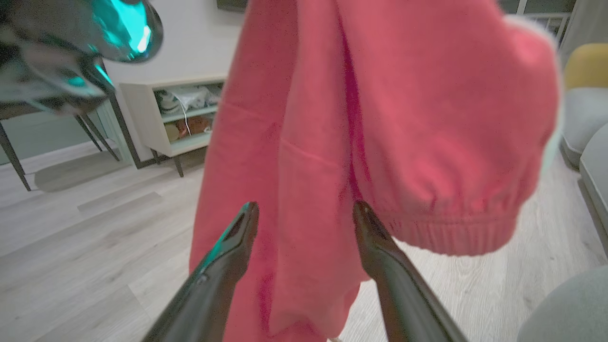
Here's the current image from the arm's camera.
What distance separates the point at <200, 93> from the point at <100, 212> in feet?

2.7

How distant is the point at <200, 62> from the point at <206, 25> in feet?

0.8

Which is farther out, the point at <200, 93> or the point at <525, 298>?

point at <200, 93>

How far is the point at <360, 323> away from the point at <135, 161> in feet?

5.0

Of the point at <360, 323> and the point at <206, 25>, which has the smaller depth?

point at <360, 323>

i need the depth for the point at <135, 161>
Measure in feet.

4.7

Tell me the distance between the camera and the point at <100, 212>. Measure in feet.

3.4

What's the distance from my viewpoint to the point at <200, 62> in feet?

5.3

